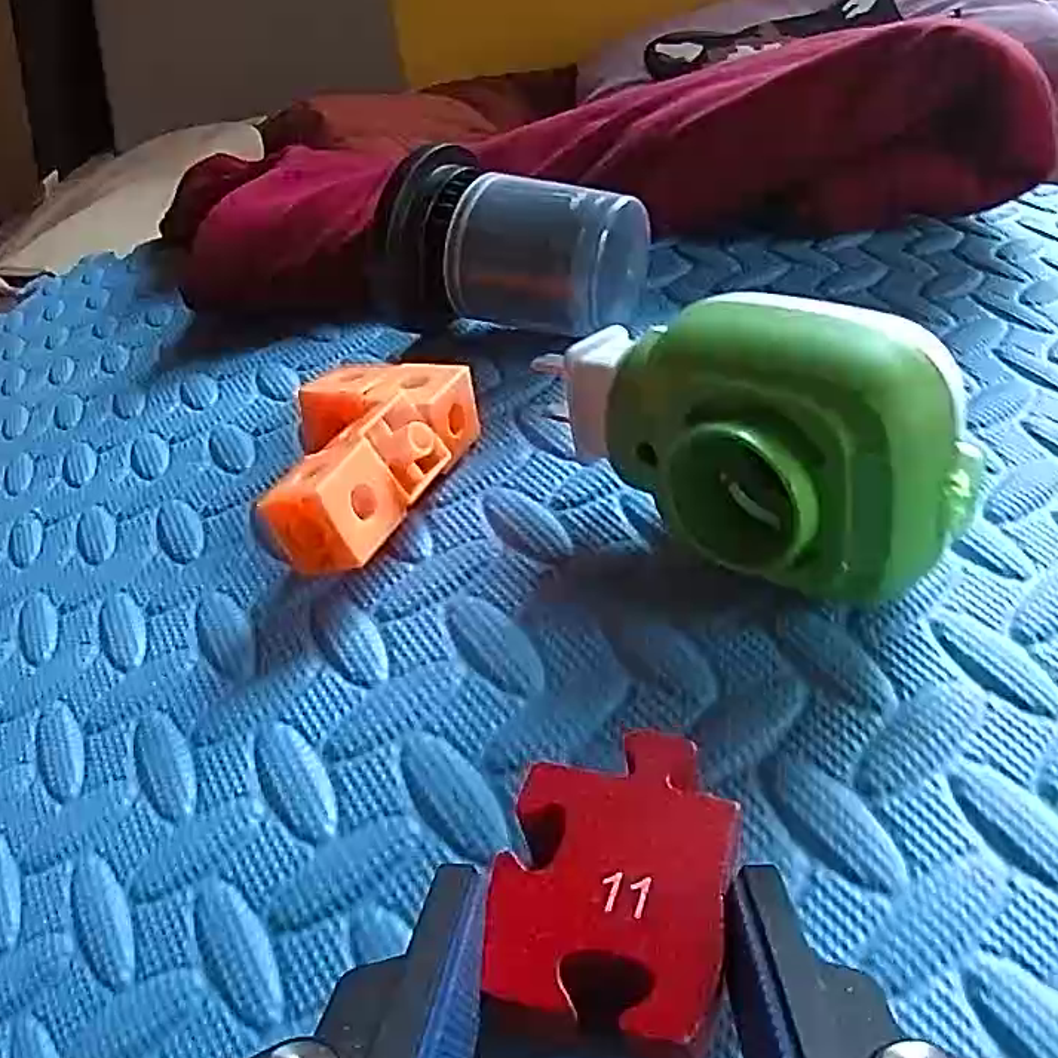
<question>which way does the maroon cloth at 859,129 move in the image to get to the green toy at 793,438, up or down?</question>
<answer>down</answer>
<question>If someone dragged the green toy to the maroon cloth at 859,129, would that drag bring the object closer to the camera or farther from it?</question>
<answer>farther</answer>
<question>Is the green toy narrower than 10 cm or not? Return a boolean.</question>
<answer>True</answer>
